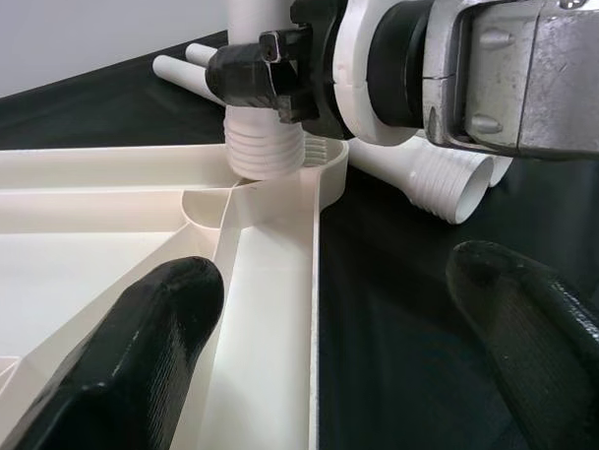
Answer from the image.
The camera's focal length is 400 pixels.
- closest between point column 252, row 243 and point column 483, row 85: Point column 483, row 85.
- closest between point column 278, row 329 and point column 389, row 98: Point column 389, row 98.
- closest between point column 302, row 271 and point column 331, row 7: Point column 331, row 7.
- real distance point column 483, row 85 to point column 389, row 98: 3 cm.
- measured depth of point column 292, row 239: 26 cm.
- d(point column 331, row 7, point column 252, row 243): 16 cm.
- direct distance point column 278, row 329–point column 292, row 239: 7 cm.
